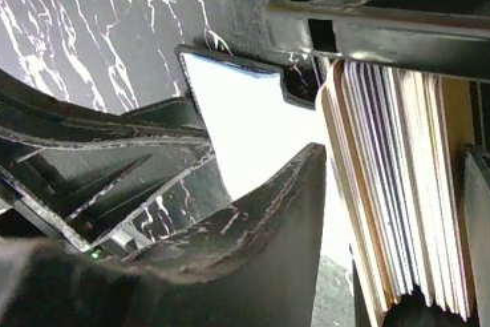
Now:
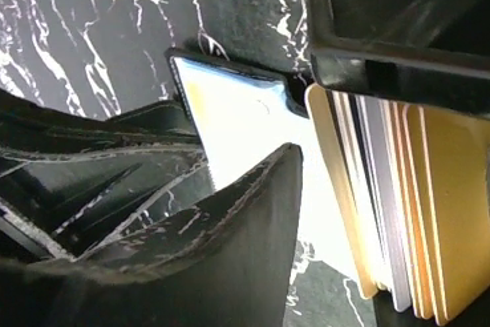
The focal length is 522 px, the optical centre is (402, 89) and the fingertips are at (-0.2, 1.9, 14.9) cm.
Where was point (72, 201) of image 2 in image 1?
[87, 189]
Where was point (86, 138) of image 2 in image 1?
[99, 129]
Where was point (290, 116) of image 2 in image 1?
[286, 106]
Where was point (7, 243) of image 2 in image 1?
[24, 225]
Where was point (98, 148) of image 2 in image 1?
[109, 138]
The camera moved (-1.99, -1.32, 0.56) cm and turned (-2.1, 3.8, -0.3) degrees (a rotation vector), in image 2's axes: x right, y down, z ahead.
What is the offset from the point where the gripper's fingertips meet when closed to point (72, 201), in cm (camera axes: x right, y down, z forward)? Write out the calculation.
In image 1: (87, 189)
Lens distortion: small
Corrected for the turn = (87, 189) rotated by (2.1, -3.8, 0.3) degrees = (39, 171)
Disparity in x = 39 - 72 = -33 px
Pixels from centre = 39 - 402 = -363 px
Depth = (focal length · move right - pixels from centre · move ahead) / disparity = (522 · (-1.99) - (-363) · 0.56) / (-33) = (-1038.78 - (-203.28)) / (-33) = -835.5 / (-33) = 25.3 cm
Right of the camera ≈ -16.2 cm
Down from the camera ≈ 5.5 cm
Offset = (right, down, depth) - fingertips = (-16.2, 5.5, 25.3) - (-0.2, 1.9, 14.9) = (-16.0, 3.6, 10.4) cm
If I closed now, would that point be between the fingertips? no
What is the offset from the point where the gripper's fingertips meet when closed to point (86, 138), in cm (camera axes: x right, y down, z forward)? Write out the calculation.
In image 1: (99, 129)
Lens distortion: small
Corrected for the turn = (99, 129) rotated by (2.1, -3.8, 0.3) degrees = (51, 109)
Disparity in x = 51 - 86 = -35 px
Pixels from centre = 51 - 402 = -351 px
Depth = (focal length · move right - pixels from centre · move ahead) / disparity = (522 · (-1.99) - (-351) · 0.56) / (-35) = (-1038.78 - (-196.56)) / (-35) = -842.22 / (-35) = 24.1 cm
Right of the camera = (x - centre x) · depth / focal length = (86 - 402) · 24.1 / 522 = -14.6 cm
Down from the camera = (y - centre y) · depth / focal length = (138 - 89) · 24.1 / 522 = 2.3 cm
Offset = (right, down, depth) - fingertips = (-14.6, 2.3, 24.1) - (-0.2, 1.9, 14.9) = (-14.4, 0.4, 9.2) cm
If I closed now, would that point be between the fingertips? no
